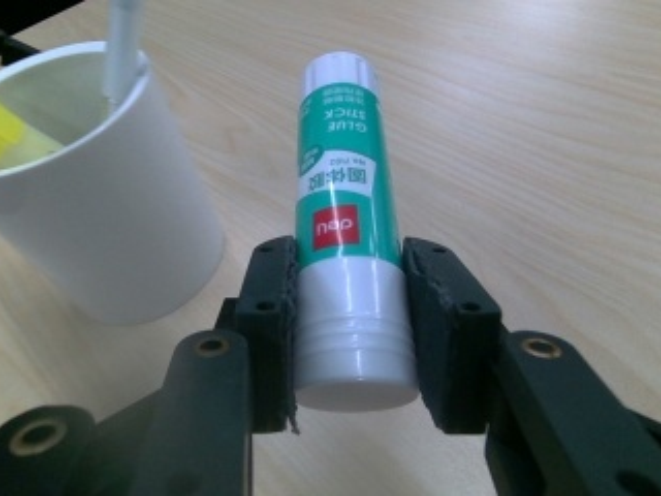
distance between the cup near column 98, row 218 and the pale thin rod near column 120, row 48: 2.3 in.
distant one of the cup near column 98, row 218, the glue stick near column 343, row 211: The cup.
the glue stick near column 343, row 211 width, estimated: 0.9 in.
the pale thin rod near column 120, row 48 depth value: 6.1 in.
